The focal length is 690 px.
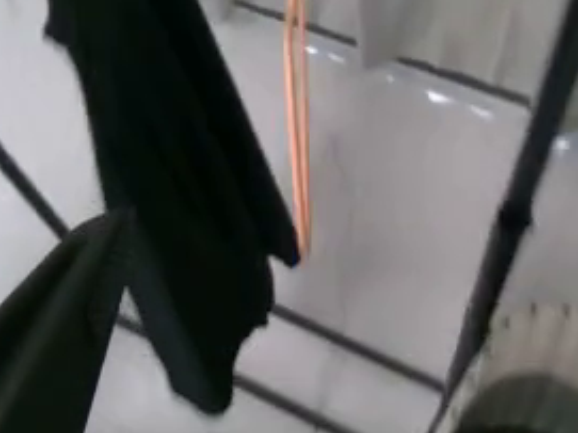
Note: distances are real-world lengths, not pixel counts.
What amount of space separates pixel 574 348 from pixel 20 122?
121.5 centimetres

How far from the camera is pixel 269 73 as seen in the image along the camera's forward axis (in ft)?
4.977

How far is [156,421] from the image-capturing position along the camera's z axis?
1.180 m

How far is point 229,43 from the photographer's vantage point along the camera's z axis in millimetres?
1572

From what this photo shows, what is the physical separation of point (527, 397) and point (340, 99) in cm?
77.9

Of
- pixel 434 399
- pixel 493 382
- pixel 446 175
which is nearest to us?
pixel 493 382

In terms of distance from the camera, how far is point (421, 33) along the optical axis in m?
1.412

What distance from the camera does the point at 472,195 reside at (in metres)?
1.325

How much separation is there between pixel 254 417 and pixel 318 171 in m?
0.499

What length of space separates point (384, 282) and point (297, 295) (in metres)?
0.161

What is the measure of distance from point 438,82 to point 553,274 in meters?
0.474

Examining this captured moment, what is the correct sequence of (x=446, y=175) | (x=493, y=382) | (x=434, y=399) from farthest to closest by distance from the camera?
1. (x=446, y=175)
2. (x=434, y=399)
3. (x=493, y=382)

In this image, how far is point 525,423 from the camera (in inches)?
37.39

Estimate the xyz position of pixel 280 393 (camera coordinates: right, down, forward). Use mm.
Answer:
(-13, 303, 1181)

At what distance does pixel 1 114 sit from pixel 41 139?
0.124 metres

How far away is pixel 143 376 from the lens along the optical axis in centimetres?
122.2

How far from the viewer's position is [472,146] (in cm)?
137.8

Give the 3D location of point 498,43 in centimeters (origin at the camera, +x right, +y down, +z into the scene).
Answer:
(41.0, -33.8, 134.3)

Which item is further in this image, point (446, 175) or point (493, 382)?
point (446, 175)

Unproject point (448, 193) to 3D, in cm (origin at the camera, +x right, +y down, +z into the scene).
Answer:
(31.2, -4.5, 133.3)

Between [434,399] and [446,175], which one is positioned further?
[446,175]

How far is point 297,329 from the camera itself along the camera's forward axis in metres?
1.231
